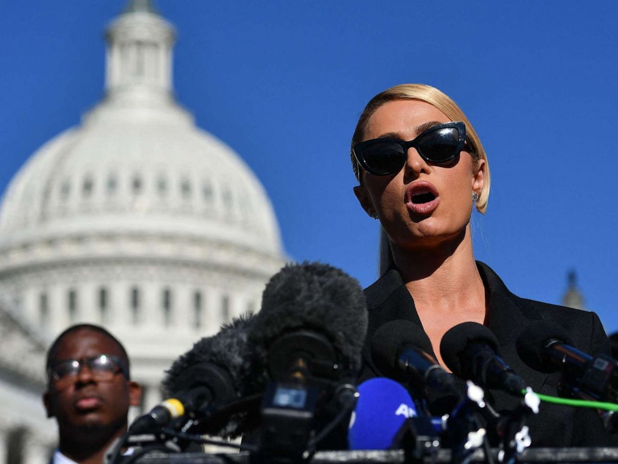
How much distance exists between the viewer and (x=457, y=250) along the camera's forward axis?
5023 millimetres

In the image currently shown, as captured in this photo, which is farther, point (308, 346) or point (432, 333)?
point (432, 333)

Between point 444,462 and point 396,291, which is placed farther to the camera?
point 396,291

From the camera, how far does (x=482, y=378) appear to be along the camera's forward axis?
390 centimetres

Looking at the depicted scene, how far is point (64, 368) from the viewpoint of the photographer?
621 cm

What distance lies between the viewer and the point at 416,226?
485cm

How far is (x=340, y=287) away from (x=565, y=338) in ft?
2.00

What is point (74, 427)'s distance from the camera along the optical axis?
19.9 feet

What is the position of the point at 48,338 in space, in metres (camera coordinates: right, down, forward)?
(-11.53, 4.73, 74.39)

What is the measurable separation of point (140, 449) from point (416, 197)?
1.40 meters

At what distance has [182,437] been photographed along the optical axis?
3.95 metres

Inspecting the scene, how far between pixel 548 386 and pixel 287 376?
1272 millimetres

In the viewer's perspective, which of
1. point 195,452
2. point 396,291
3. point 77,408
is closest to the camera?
point 195,452

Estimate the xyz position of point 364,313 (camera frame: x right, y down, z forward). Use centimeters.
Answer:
(13, 19, 395)

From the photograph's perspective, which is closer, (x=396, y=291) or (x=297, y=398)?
(x=297, y=398)

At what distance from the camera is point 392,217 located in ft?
16.0

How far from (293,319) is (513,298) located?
1401 millimetres

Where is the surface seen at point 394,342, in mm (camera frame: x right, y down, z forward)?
(212, 275, 4179)

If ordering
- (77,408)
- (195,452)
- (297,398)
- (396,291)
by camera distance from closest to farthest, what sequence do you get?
1. (297,398)
2. (195,452)
3. (396,291)
4. (77,408)

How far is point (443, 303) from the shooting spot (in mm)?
5027

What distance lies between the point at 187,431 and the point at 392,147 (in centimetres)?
118

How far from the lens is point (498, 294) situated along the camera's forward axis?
4972 mm

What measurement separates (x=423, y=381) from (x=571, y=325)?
1.08 m
